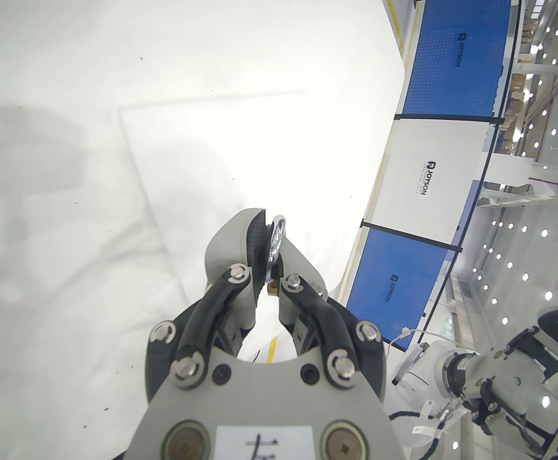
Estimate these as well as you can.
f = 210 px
(1) Estimate the camera's range to the surface at (x=384, y=265). [meters] Reply in plain English.
Solution: That's 2.8 meters.
(2) In three-dimensional space, how far apart are the surface at (x=168, y=128) and the surface at (x=420, y=57), in meters? Reply in plain English.
Solution: Around 3.6 meters.
(3) Who's closer to the camera, the surface at (x=489, y=316) or the surface at (x=420, y=57)? Reply in plain English.
Solution: The surface at (x=420, y=57) sits closer.
